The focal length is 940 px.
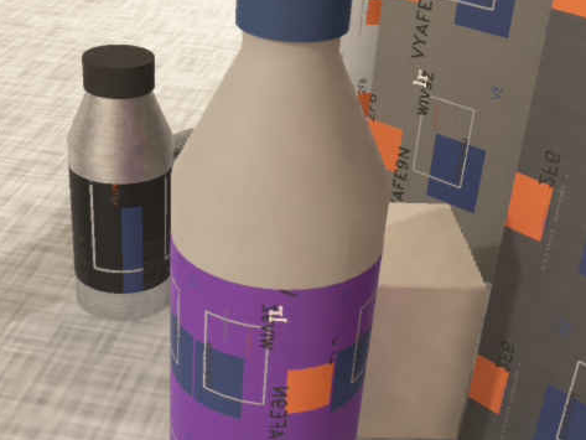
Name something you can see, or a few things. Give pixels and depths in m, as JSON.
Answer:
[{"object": "bottle", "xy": [120, 186], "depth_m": 0.390}]

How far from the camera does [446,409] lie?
361 millimetres

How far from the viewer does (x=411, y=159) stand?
480 millimetres

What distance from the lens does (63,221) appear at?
0.500m

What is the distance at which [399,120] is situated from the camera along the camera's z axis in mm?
477

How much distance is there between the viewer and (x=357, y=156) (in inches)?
9.84

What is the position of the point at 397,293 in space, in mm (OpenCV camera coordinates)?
(37, 26, 334)

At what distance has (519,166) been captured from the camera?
303 mm

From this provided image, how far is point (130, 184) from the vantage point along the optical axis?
0.391 m

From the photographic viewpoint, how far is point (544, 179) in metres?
0.298

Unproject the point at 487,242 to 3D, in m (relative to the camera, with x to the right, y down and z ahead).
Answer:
(0.096, 0.011, 0.468)
